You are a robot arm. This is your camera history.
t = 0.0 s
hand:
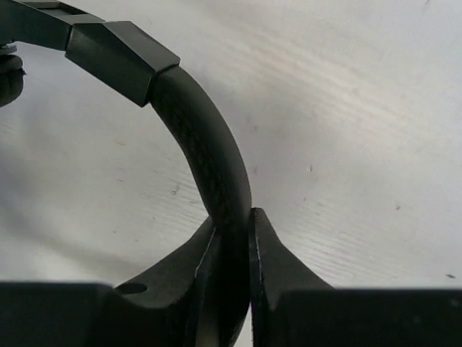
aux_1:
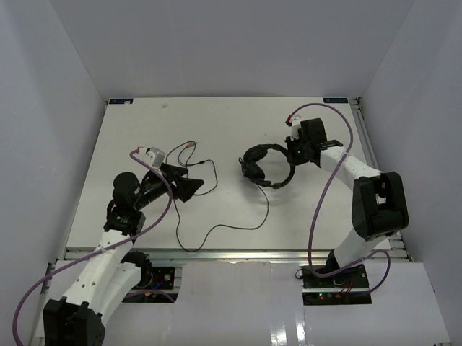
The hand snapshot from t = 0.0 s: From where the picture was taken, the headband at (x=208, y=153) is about 0.108 m away.
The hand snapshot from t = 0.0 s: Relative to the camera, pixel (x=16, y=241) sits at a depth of 0.242 m.
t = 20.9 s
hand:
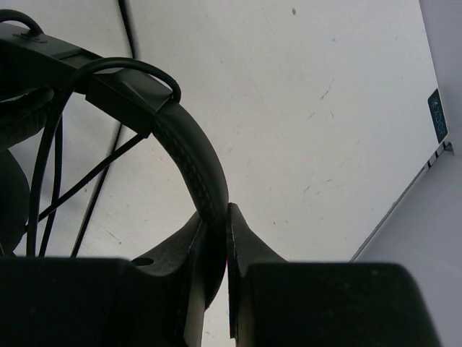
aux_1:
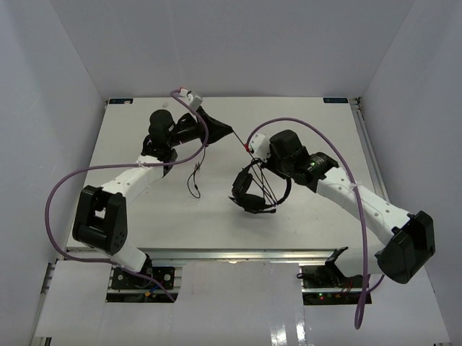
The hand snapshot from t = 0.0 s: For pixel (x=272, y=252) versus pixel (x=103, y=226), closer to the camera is pixel (x=272, y=252).
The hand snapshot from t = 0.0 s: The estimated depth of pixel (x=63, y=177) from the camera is 0.232 m.
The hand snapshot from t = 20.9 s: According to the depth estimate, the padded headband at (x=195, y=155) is 0.101 m from the camera.
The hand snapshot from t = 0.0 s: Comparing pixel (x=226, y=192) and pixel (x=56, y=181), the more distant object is pixel (x=56, y=181).
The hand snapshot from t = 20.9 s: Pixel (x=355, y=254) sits 0.515 m from the camera.
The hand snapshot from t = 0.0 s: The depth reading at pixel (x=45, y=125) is 0.227 m.
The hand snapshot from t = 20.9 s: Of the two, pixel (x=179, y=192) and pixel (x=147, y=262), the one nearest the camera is pixel (x=147, y=262).
